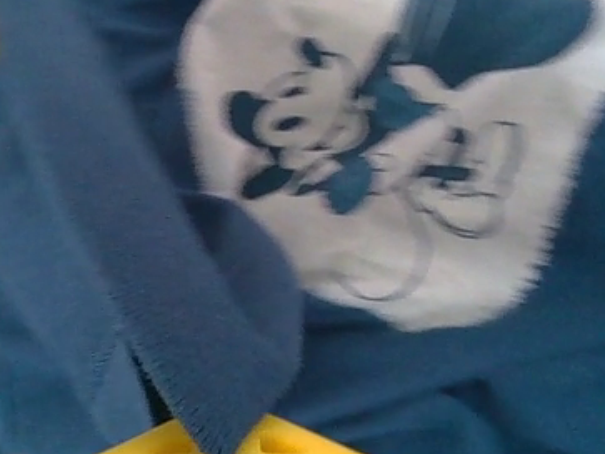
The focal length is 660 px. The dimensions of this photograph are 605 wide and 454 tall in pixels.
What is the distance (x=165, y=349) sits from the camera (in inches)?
3.31

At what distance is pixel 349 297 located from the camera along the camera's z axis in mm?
250

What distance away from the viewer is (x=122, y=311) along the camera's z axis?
0.086 m

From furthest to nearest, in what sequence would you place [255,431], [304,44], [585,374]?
[304,44] > [585,374] > [255,431]

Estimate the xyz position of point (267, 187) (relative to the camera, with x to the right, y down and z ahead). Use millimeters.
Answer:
(-14, -16, 260)

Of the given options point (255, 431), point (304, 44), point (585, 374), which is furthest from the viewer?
point (304, 44)

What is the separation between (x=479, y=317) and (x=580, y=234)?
46 mm

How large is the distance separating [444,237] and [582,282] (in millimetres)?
47

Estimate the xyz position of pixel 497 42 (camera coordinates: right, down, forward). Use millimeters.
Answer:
(74, -71, 259)

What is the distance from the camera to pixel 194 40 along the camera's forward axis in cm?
25.6

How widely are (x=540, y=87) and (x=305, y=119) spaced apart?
0.089 m

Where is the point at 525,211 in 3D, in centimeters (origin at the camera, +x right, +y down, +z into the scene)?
(8.0, -0.6, 24.8)

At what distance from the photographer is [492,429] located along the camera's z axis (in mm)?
232

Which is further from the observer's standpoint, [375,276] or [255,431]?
[375,276]

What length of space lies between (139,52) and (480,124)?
0.147 m

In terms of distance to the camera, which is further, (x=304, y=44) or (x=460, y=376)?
(x=304, y=44)

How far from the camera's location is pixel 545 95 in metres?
0.255

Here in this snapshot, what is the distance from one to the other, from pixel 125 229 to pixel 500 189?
0.597ft

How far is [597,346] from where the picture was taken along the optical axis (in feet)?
0.754

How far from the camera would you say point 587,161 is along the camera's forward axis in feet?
0.816

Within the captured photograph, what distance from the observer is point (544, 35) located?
258 mm

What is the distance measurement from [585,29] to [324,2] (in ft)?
0.324
